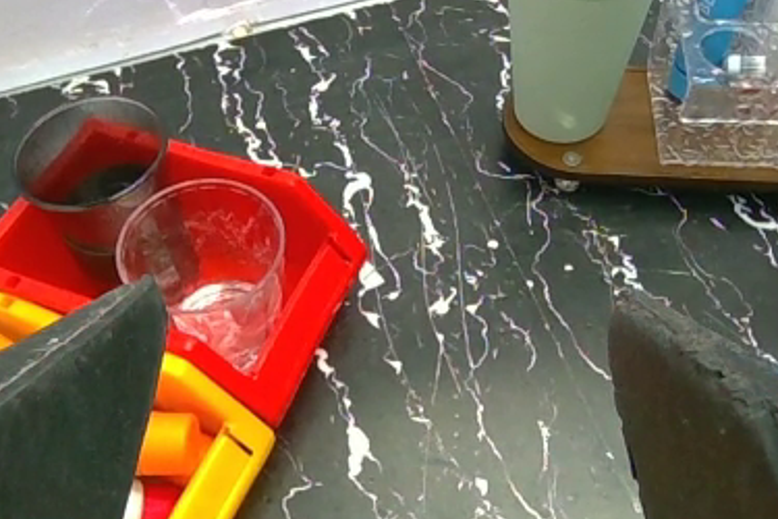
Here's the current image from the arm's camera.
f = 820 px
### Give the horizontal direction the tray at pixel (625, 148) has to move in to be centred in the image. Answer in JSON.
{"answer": "left"}

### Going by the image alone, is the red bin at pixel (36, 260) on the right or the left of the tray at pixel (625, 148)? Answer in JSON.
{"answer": "left"}

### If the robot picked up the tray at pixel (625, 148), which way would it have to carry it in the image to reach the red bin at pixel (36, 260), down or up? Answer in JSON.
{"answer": "down"}

